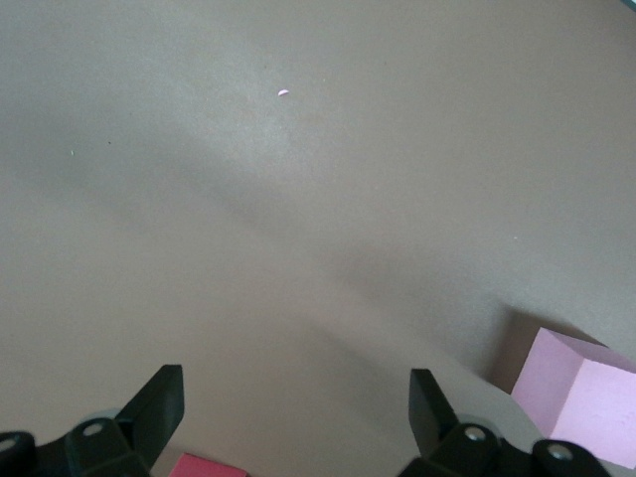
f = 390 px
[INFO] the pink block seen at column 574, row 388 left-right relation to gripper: right
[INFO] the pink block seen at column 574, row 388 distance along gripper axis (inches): 3.3
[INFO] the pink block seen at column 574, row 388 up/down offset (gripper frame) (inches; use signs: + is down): 1.6
